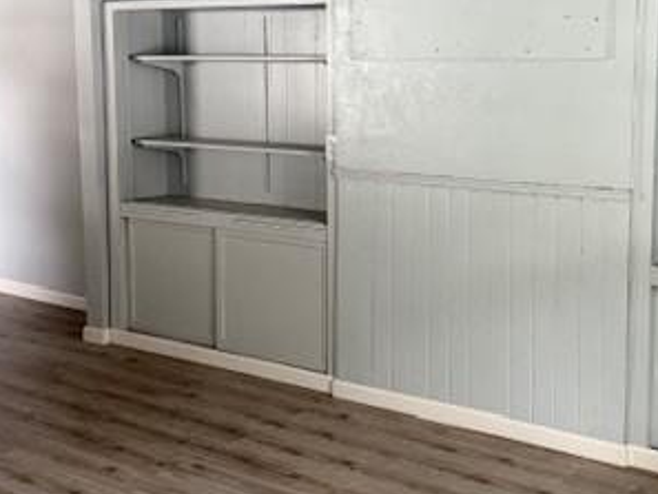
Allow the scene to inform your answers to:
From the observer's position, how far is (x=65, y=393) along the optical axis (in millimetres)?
5138

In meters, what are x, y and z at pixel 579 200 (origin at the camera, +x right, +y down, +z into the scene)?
(1.02, -0.19, 4.00)

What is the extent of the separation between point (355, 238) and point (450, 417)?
0.96 meters

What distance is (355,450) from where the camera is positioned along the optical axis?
168 inches

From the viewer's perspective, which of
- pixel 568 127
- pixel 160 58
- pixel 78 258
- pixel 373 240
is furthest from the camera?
pixel 78 258

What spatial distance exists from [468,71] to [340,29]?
0.78 m

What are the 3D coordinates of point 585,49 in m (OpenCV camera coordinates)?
(1.03, -0.79, 3.88)

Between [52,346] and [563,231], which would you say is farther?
[52,346]

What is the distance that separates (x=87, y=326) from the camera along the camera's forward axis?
6.09 meters

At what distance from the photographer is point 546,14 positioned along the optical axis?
13.0 feet

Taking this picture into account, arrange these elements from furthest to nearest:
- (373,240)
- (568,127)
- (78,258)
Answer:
(78,258), (373,240), (568,127)

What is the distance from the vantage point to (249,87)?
5.68m

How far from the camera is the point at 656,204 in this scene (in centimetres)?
383

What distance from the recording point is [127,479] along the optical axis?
4046 millimetres

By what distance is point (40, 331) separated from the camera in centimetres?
631

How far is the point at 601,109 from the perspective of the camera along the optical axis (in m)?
3.88

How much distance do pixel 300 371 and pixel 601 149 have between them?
2024 millimetres

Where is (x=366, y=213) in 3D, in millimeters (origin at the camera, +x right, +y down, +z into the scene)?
(183, -160, 4749)

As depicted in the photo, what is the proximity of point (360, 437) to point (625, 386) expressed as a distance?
1178mm

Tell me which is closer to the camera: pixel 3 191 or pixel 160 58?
pixel 160 58

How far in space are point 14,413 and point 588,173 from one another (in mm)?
2850

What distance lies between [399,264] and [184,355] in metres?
1.60

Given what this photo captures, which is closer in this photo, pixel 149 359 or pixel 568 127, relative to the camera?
pixel 568 127
